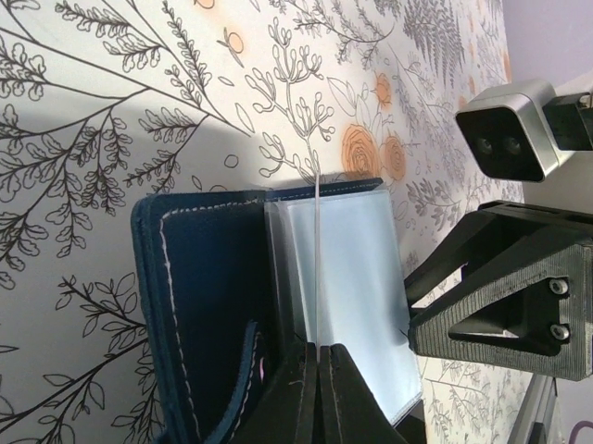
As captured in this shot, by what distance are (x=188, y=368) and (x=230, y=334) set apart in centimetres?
1.7

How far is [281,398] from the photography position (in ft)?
0.22

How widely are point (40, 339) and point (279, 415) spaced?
0.06 metres

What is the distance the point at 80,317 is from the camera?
0.09 metres

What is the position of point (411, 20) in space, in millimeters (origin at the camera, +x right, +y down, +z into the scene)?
(81, -141, 275)

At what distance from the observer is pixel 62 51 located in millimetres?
92

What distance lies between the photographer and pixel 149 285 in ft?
0.30

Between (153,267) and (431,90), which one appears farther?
(431,90)

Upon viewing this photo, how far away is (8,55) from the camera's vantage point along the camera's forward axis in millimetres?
84

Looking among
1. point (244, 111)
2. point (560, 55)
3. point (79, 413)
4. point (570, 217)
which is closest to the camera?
point (79, 413)

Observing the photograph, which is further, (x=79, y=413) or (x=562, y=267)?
(x=562, y=267)

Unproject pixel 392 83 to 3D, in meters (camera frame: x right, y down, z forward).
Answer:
(0.058, -0.083, 0.238)

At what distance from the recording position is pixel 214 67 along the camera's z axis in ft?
0.42

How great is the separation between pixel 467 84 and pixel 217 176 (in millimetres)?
341

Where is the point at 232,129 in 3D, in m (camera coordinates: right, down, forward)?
(-0.021, -0.030, 0.132)

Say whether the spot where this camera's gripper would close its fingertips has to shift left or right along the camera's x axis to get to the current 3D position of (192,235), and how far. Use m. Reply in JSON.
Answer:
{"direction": "left", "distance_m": 0.031}

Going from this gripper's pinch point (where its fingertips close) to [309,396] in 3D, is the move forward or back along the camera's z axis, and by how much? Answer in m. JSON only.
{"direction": "back", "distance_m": 0.026}

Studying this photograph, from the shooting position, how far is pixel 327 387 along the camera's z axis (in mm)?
70

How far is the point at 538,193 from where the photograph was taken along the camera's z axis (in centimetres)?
20.5

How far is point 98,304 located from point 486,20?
0.55 meters

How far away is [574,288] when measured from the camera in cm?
16.0

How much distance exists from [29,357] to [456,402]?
0.28m

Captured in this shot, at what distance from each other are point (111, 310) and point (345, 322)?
8.5 cm

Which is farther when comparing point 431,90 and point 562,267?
point 431,90

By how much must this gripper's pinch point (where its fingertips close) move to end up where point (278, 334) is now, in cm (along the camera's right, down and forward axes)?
(-1.1, 0.2, 3.4)

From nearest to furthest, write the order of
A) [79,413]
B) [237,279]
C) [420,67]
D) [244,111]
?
1. [79,413]
2. [237,279]
3. [244,111]
4. [420,67]

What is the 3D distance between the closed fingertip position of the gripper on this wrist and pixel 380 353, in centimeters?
8.1
